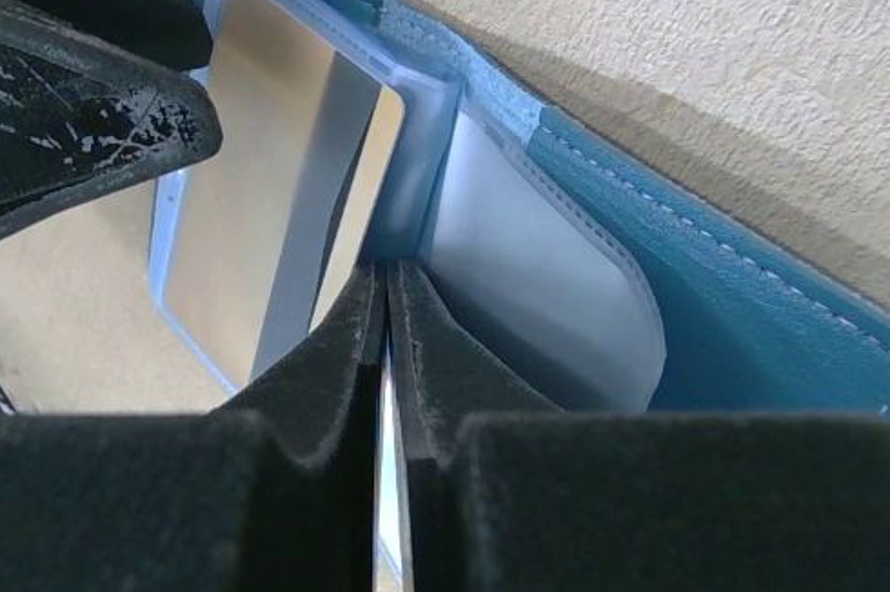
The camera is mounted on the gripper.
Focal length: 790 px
[request] Estimate the straight-line distance from the gripper tips to the card holder @ (780, 342).
[reply] My estimate: 70 mm.
